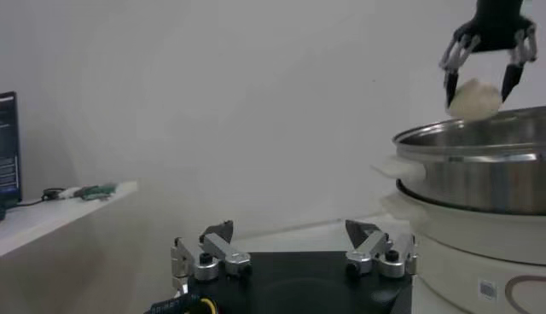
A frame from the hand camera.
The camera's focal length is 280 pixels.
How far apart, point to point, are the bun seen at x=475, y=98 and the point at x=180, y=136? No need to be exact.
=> 60 centimetres
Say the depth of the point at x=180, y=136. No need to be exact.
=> 69 centimetres
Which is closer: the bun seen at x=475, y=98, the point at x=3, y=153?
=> The bun seen at x=475, y=98
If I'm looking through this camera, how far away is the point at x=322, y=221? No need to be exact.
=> 71 centimetres
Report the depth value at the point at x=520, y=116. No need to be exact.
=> 46 centimetres
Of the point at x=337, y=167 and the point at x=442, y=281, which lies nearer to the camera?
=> The point at x=442, y=281
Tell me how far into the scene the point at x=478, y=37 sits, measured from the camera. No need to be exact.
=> 39 centimetres
